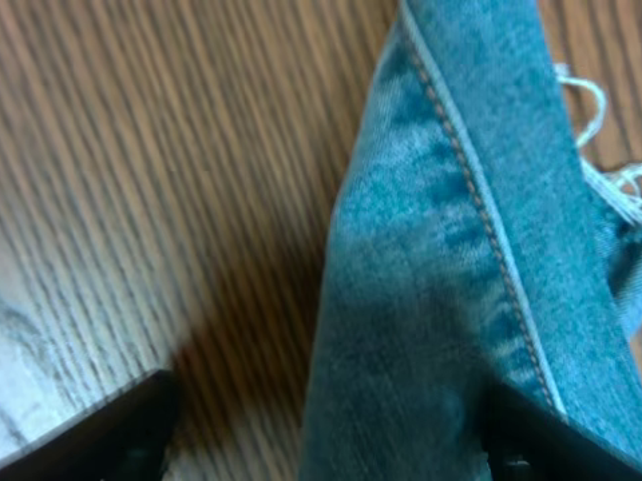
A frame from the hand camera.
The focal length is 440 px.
Could you work out the full three-part move from my fingertips to the jeans at (495, 278)?
Answer: Right: 0.035 metres, up: 0.025 metres, forward: 0.007 metres
